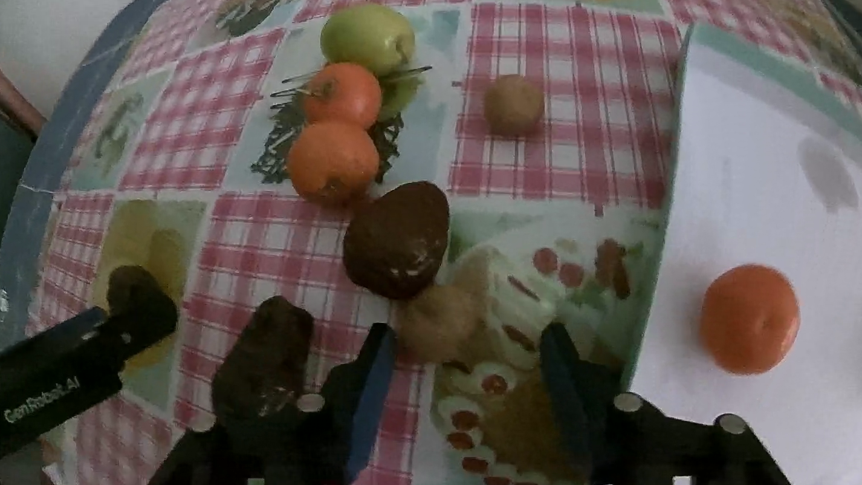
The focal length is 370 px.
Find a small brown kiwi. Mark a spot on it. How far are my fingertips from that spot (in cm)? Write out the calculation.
Where the fingertips would meet: pixel (467, 339), depth ≈ 12.9 cm
Small brown kiwi: pixel (511, 101), depth ≈ 14.0 cm
Forward = object depth - fingertip depth = 14.0 - 12.9 = 1.1 cm
Right of the fingertips ≈ 1.8 cm
Down from the fingertips ≈ -9.0 cm
Total distance = √(forward² + right² + down²) = √(1.1² + 1.8² + (-9.0)²) = 9.2 cm
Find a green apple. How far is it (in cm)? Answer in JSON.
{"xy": [373, 36], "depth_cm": 14.7}
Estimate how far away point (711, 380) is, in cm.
11.0
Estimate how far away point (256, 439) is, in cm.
6.5
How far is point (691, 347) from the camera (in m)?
0.116
